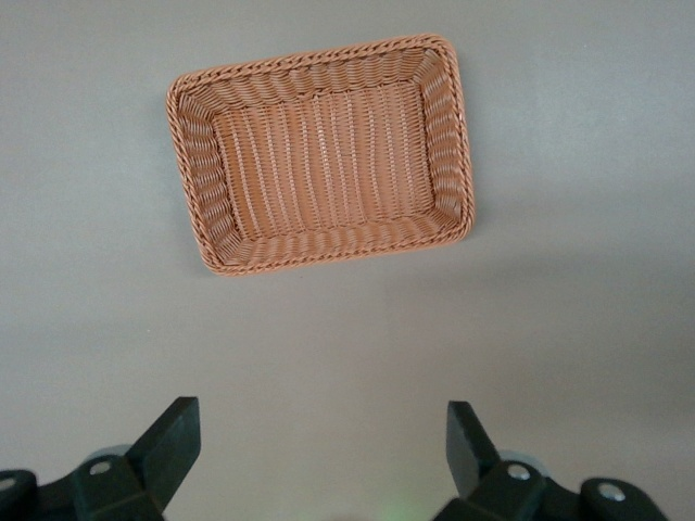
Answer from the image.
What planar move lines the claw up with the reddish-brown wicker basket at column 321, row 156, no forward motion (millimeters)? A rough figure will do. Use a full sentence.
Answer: In the wrist camera view, aligning the jaws with the reddish-brown wicker basket takes a move of 29 mm left and 170 mm up.
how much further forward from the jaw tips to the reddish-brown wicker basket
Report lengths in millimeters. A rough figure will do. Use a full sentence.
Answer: The forward distance from the fingertips along the approach axis to the reddish-brown wicker basket is 409 mm.
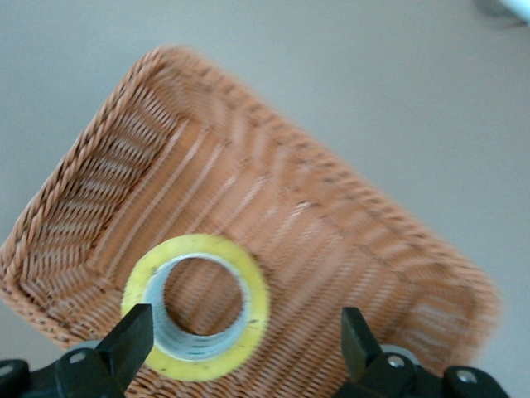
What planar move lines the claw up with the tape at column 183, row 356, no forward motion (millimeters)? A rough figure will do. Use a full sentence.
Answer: In the wrist camera view, aligning the jaws with the tape takes a move of 55 mm left and 63 mm down.
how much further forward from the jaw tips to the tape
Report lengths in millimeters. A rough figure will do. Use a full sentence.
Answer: The forward distance from the fingertips along the approach axis to the tape is 77 mm.
